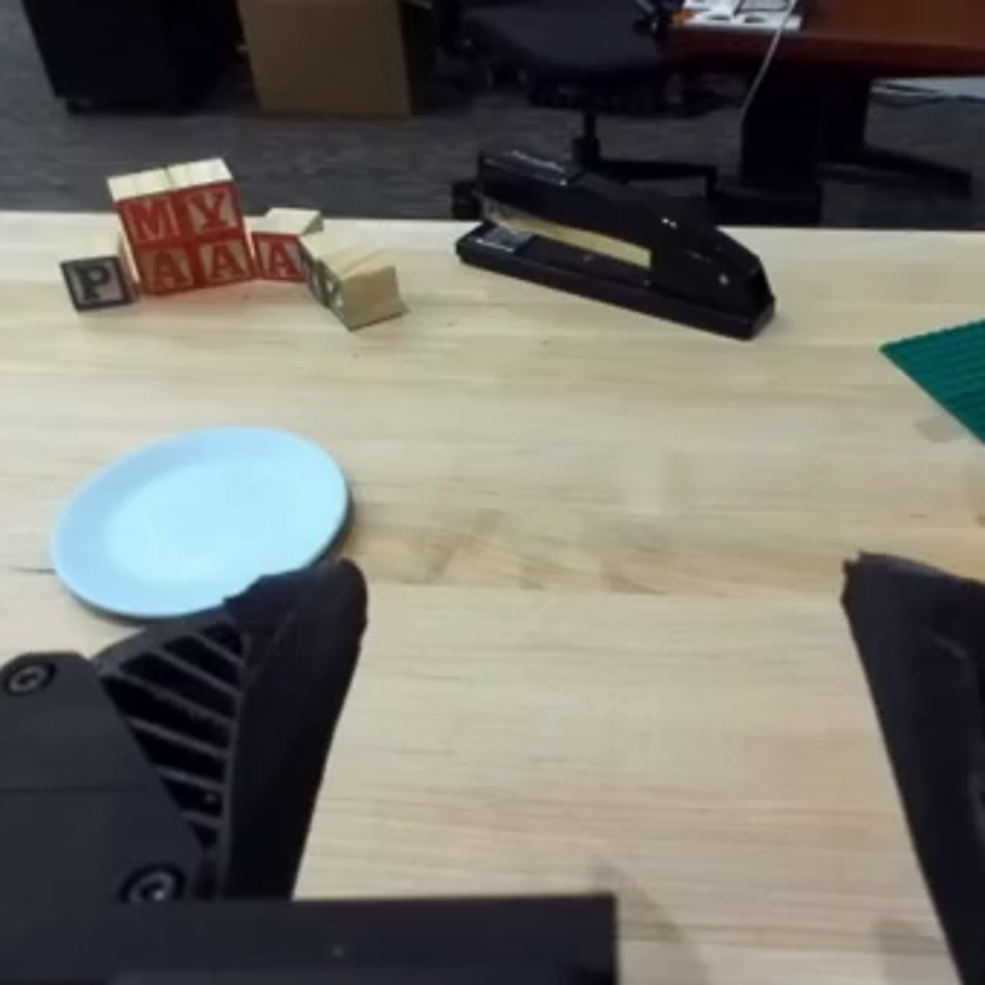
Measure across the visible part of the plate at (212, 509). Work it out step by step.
Actual size: about 11.3 cm
Opposite edges: (62, 579), (331, 459)
Apparent size = sqrt((331 - 62)^2 + (579 - 459)^2) = 295 px
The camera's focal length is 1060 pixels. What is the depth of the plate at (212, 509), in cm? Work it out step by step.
Distance = focal length * actual size / apparent size = 1060 * 11.3 / 295 = 40.6 cm
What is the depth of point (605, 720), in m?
0.356
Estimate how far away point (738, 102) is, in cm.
309.5
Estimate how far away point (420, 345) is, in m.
0.538
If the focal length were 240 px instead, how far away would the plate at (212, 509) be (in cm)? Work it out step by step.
Distance = focal length * actual size / apparent size = 240 * 11.3 / 295 = 9.2 cm
